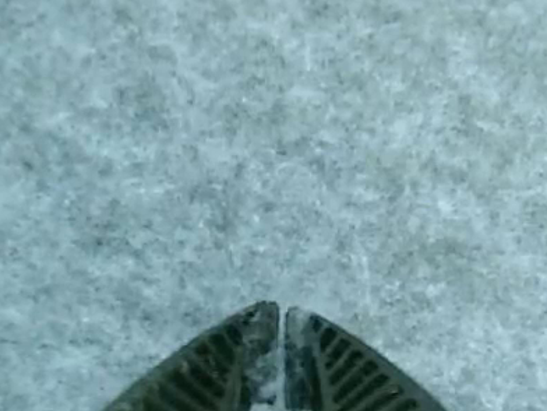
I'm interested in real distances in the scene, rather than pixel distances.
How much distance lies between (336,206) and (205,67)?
4.3 cm

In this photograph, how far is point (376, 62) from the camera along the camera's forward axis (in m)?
0.14

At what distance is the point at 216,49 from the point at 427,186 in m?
0.06

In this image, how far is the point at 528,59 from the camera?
0.458ft

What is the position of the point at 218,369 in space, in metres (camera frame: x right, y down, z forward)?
(-0.009, 0.027, 0.106)

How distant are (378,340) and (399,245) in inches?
0.82

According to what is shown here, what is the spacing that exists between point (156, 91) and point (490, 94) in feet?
0.25

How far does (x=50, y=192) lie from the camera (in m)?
0.14

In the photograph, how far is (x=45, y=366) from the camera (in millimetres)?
137

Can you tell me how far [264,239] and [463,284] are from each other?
4.5cm

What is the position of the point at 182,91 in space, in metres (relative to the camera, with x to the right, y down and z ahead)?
(-0.020, -0.026, 0.143)

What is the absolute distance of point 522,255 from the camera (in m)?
0.13

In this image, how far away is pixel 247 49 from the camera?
0.14m

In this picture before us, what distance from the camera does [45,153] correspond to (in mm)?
143

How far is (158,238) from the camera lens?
0.456ft

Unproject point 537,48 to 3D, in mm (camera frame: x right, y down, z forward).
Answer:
(60, -36, 140)

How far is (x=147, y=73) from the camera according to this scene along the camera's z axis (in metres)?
0.14

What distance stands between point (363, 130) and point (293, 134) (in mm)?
16
